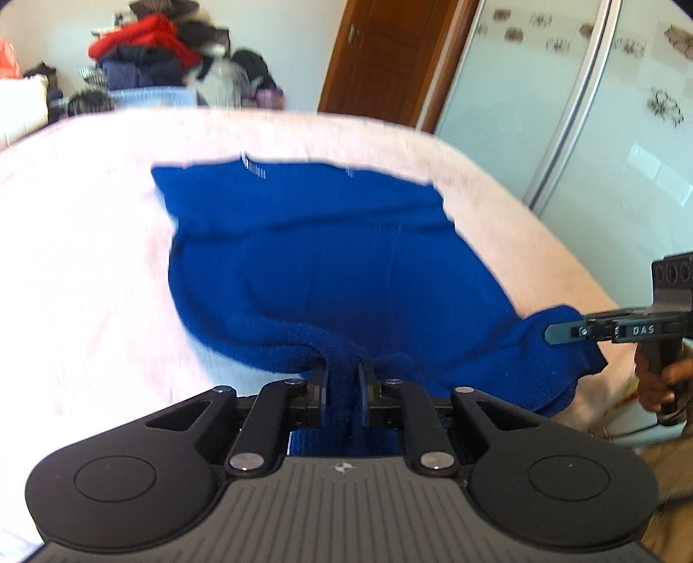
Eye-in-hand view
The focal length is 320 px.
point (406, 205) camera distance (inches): 19
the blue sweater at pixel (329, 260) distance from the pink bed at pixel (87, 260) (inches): 11
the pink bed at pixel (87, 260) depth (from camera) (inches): 10
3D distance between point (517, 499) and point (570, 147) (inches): 47
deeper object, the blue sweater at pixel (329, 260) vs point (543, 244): point (543, 244)
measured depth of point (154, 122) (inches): 23
